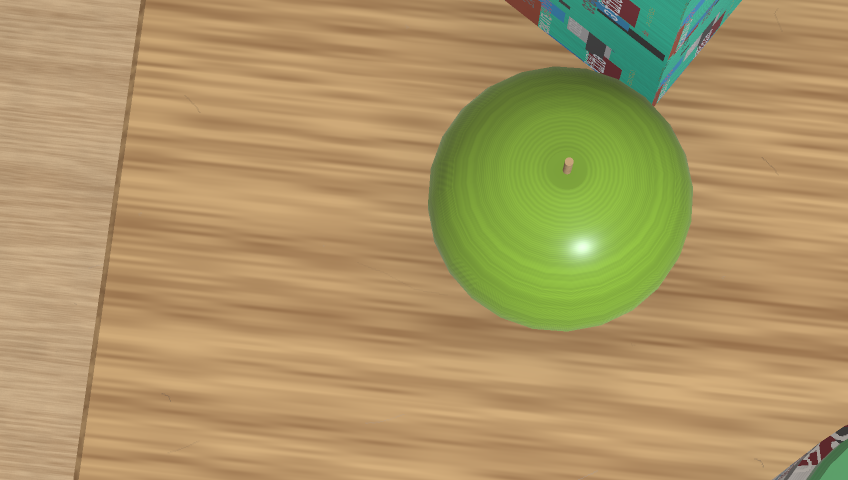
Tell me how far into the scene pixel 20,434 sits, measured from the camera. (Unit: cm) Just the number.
155.0

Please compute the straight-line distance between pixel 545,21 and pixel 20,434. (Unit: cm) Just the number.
85.4

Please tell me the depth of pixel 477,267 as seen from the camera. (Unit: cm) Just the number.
71.2

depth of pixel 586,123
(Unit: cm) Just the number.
70.4

